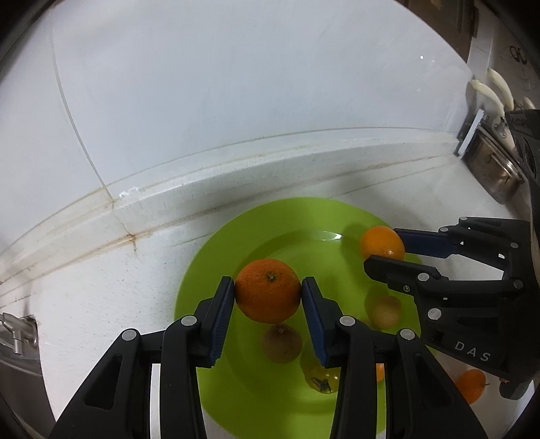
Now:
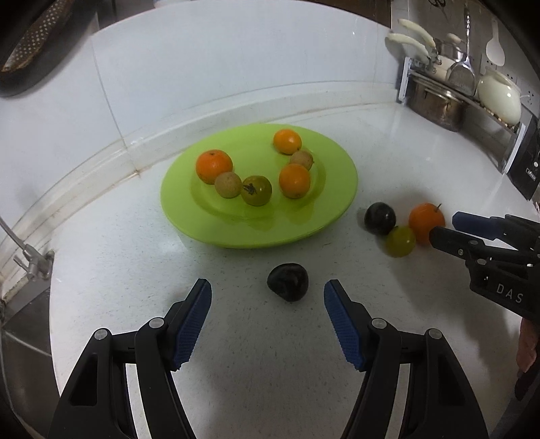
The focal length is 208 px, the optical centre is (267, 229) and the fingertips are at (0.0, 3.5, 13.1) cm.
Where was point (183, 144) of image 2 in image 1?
[199, 207]
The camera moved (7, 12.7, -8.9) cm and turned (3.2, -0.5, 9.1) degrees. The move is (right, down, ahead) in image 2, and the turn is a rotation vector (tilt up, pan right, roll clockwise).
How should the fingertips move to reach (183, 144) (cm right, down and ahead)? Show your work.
In image 1: (199, 207)
Lens distortion: too large to triangulate
Depth: about 28.2 cm
Right of the camera: about -12.9 cm
Down from the camera: about -13.0 cm
From the fingertips = (right, down, depth) - fingertips = (-12.9, -13.0, 28.2) - (0.0, 3.5, 13.1) = (-12.9, -16.5, 15.1) cm
Is that point where the fingertips would close? no
